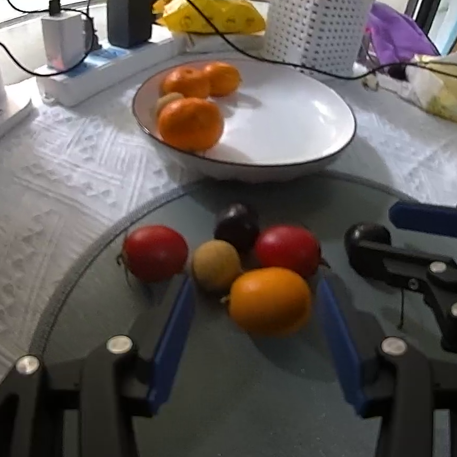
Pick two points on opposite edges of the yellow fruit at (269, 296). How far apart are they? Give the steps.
Actual span ≈ 3.0 cm
Endpoints: (269, 267), (269, 334)
Span in the image = 334 − 267 = 67 px
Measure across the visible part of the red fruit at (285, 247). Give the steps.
Actual span ≈ 3.4 cm
Endpoints: (257, 240), (321, 257)
Span in the image = √((321 − 257)² + (257 − 240)²) = 66 px
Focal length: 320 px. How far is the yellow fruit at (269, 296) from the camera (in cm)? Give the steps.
Distance from the camera = focal length × actual span / span in the image = 320 × 3.0 / 67 = 14.3 cm
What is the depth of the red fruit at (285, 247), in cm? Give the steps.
Distance from the camera = focal length × actual span / span in the image = 320 × 3.4 / 66 = 16.5 cm
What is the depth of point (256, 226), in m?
0.173
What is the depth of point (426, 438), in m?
0.045
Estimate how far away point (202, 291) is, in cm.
16.1
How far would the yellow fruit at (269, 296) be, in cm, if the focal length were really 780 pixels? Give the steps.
Distance from the camera = focal length × actual span / span in the image = 780 × 3.0 / 67 = 34.9 cm
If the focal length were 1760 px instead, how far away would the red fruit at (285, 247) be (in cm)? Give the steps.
Distance from the camera = focal length × actual span / span in the image = 1760 × 3.4 / 66 = 90.7 cm
